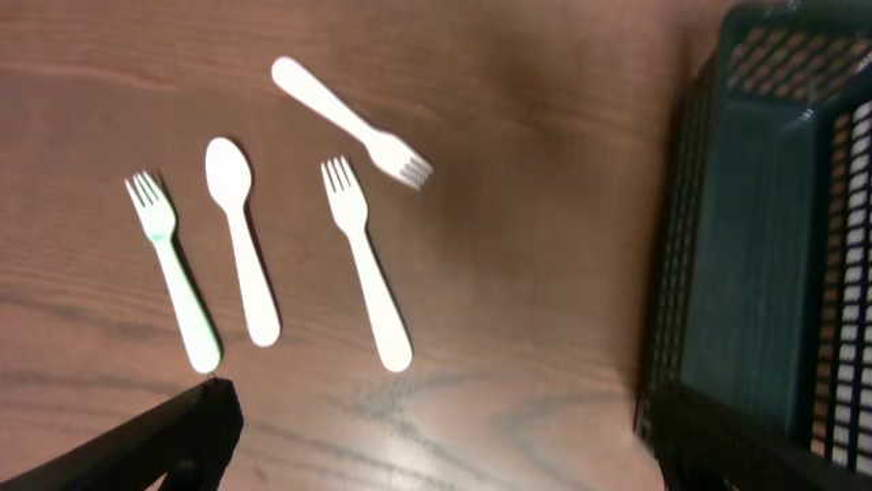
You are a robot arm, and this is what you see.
How far forward until the jaws are level with the white spoon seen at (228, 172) in millimeters? Tell me briefly.
265 millimetres more.
I want to know how far the black basket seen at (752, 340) is from the camera. (Unit: millimeters) Tell me briefly.
It's about 306 millimetres away.
Should the hand be moved left or right to match up with the black basket? Tell me briefly.
Right, that's it.
